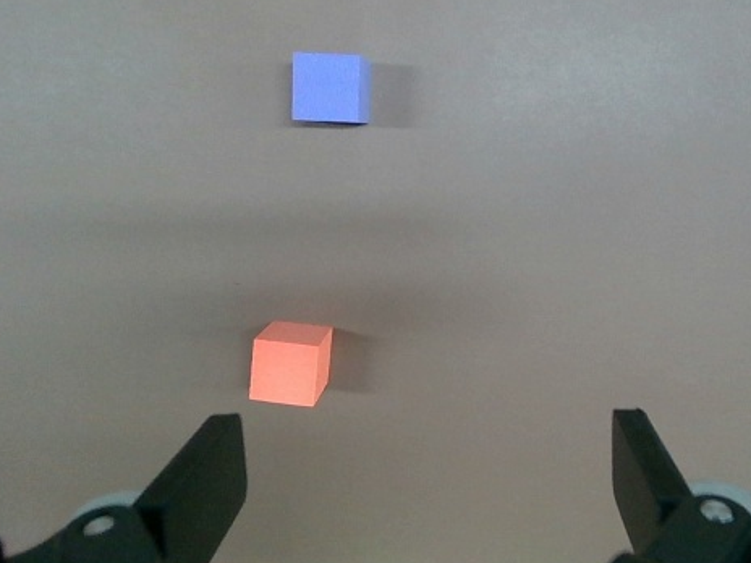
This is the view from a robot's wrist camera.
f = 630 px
What vertical jog, in the gripper's frame, puts the fingertips in line with the purple block (cm)? Round it. Use a full sentence. Answer: The TCP, moving up or down in the tool frame to center on the purple block, needs to go 11 centimeters up.
How far left or right of the fingertips is the purple block (cm)? Round it. Use a full sentence. Answer: Relative to the jaws, the side-to-side position of the purple block is 11 centimeters left.
If the hand keeps moving straight where it points, how far until the fingertips are level with the purple block (cm)? Round it. Use a full sentence. Answer: Moving straight along its axis, the tool tip reaches the level of the purple block after 40 centimeters.
